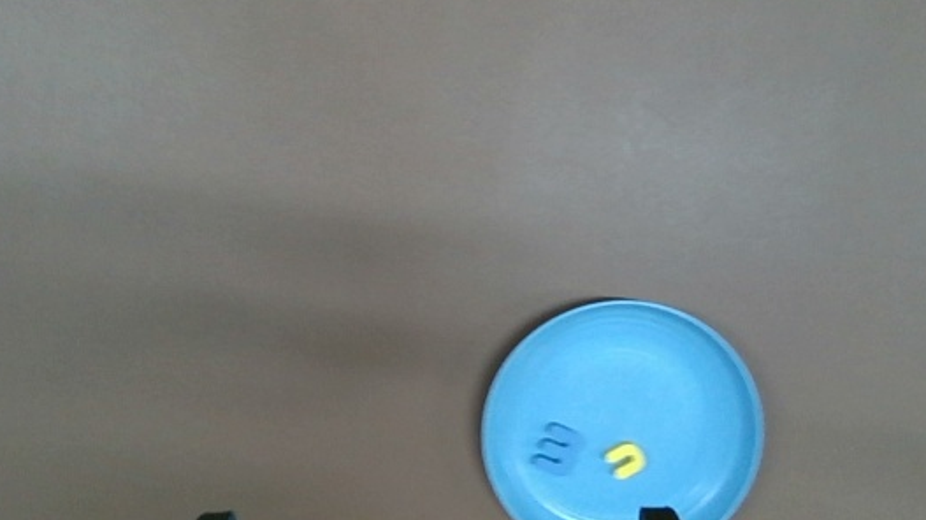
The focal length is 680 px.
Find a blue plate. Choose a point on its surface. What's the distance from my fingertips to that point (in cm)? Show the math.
Where the fingertips would meet: at (440, 519), depth ≈ 16.4 cm
Blue plate: at (624, 408), depth ≈ 49.7 cm
Ahead = object depth − fingertip depth = 49.7 − 16.4 = 33.3 cm
Right of the fingertips ≈ 11.2 cm
Down from the fingertips ≈ 4.0 cm
Straight-line distance = √(ahead² + right² + down²) = √(33.3² + 11.2² + 4.0²) = 35.4 cm
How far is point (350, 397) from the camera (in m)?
0.508
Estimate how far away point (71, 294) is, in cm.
50.6
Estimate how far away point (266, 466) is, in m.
0.517
